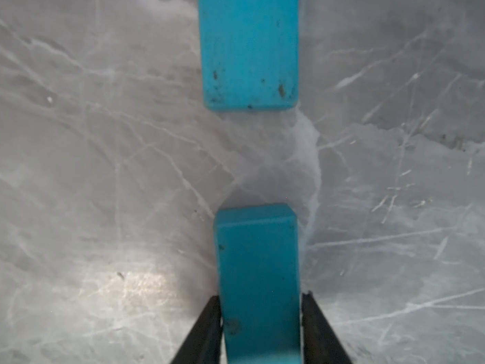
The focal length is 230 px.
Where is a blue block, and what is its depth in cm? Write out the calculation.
Pixel: (254, 231)
Opposite edges: (220, 298), (299, 295)
Apparent span = √((299 − 220)² + (298 − 295)²) = 79 px
Physical span ≈ 2.9 cm
Depth = focal length × physical span ÷ apparent span = 230 × 2.9 ÷ 79 = 8.4 cm
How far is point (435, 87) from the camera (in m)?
0.094
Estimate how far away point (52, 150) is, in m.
0.081
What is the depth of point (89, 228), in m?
0.087
